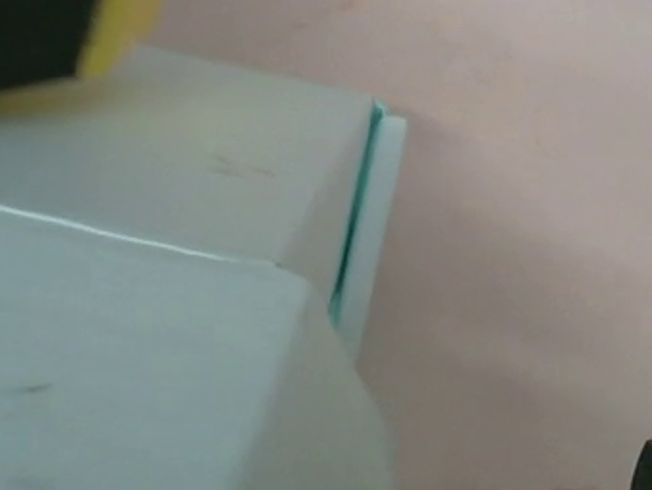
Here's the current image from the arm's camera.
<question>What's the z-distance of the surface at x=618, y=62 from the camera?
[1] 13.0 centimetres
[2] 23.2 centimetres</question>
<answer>2</answer>
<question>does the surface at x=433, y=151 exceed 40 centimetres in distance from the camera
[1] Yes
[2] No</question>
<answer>2</answer>
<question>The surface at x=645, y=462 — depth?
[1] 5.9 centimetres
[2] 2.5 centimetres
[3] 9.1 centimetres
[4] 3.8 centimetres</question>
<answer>3</answer>
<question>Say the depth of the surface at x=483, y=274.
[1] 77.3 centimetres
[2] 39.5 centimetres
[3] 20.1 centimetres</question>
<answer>3</answer>
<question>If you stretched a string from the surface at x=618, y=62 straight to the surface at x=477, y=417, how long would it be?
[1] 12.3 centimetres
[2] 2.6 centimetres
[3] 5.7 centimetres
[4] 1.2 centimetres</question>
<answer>1</answer>
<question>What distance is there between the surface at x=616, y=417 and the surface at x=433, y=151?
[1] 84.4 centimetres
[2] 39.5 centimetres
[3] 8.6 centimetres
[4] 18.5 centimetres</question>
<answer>3</answer>
